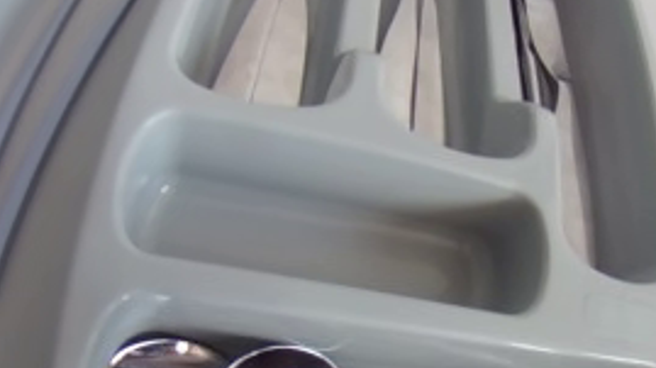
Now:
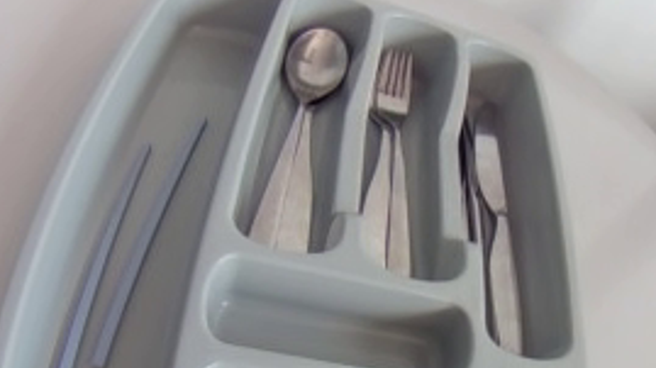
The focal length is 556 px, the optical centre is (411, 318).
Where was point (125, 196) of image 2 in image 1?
[42, 48]
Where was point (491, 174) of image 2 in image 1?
[548, 30]
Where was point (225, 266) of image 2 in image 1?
[161, 129]
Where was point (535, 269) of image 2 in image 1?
[613, 154]
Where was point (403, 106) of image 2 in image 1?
out of view
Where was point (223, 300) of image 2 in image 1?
[161, 185]
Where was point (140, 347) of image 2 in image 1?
[43, 261]
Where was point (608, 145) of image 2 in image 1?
out of view
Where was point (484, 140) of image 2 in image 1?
out of view
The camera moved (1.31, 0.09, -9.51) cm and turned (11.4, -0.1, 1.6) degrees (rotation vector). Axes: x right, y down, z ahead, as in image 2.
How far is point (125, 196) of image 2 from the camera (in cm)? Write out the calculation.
Match in image 1: (42, 48)
Lens distortion: too large to triangulate
Depth ≈ 27.5 cm
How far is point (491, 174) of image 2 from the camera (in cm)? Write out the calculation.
Match in image 1: (548, 30)
Lens distortion: too large to triangulate
Depth ≈ 39.0 cm
